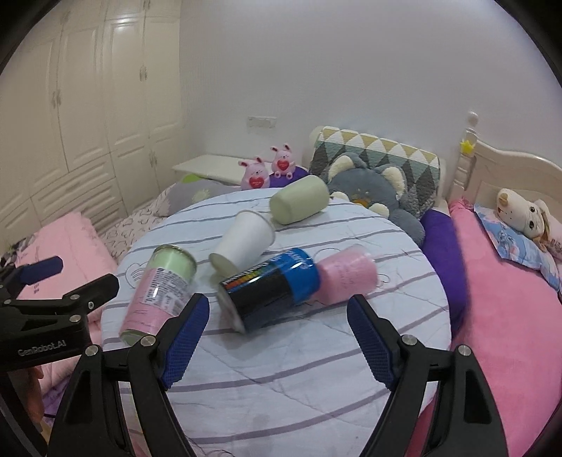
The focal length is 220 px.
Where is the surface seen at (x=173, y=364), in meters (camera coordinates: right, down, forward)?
(-0.042, 0.049, 0.069)

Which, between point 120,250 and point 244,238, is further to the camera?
point 120,250

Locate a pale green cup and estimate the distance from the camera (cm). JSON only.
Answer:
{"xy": [300, 204], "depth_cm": 39.2}

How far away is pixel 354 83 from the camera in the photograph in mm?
897

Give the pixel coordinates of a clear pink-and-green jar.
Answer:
(158, 289)

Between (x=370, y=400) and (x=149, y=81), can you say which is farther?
(x=149, y=81)

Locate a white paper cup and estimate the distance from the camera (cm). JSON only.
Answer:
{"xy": [243, 241], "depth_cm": 29.0}

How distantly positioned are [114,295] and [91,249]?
849mm

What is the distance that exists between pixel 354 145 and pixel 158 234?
0.97 meters

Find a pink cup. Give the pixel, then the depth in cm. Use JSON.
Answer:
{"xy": [347, 274], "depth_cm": 24.1}

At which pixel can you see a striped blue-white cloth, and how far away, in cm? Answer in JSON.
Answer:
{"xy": [316, 379], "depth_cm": 18.5}

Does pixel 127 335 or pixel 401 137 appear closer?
pixel 127 335

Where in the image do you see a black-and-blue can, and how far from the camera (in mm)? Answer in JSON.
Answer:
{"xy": [268, 288], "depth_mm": 221}

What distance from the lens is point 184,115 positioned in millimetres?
1683

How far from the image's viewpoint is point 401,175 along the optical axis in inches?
32.12

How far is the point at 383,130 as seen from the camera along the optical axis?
967 millimetres

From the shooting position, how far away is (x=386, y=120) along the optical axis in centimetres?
92.4

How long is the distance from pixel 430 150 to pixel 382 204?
0.50 metres

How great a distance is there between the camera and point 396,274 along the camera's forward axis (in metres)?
0.30

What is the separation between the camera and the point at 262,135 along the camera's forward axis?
1406 mm

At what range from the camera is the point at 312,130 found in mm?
1092

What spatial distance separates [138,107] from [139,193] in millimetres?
794

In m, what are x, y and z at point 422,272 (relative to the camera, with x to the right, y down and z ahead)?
(0.246, 0.053, 0.305)
